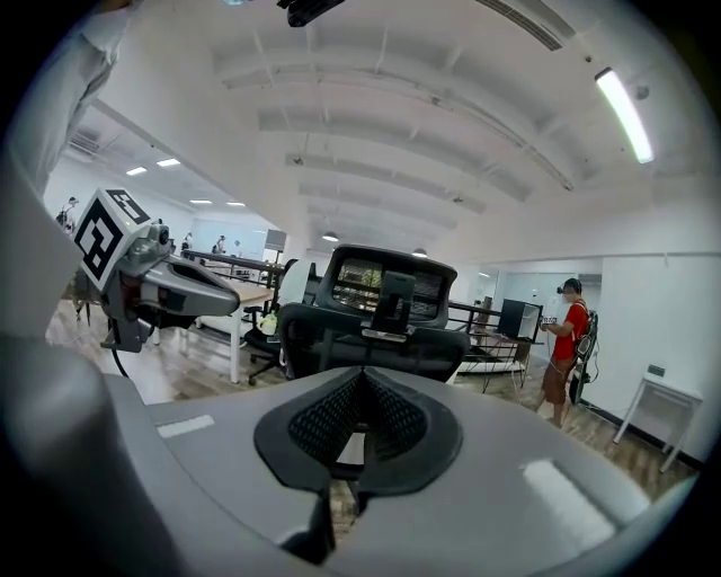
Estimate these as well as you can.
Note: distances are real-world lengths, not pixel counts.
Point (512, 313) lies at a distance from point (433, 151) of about 9.9 ft.
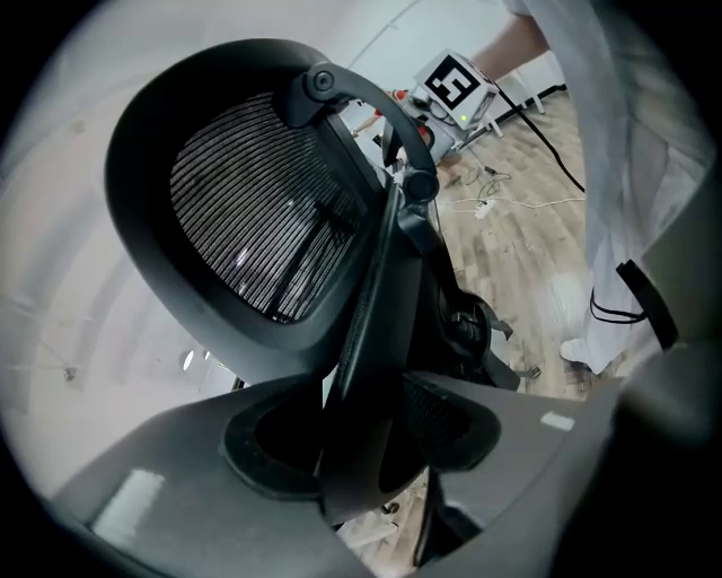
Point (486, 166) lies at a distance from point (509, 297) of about 5.7 ft.
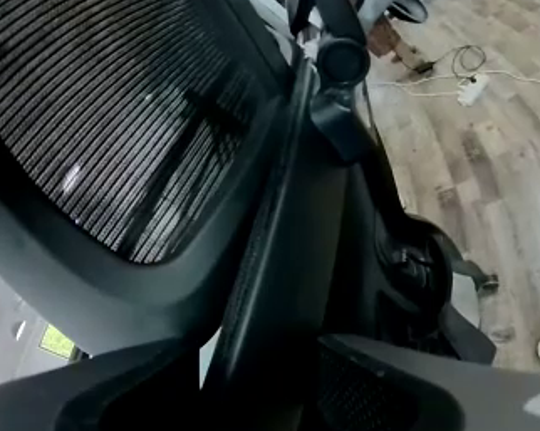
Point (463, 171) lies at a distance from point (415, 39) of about 5.3 ft.
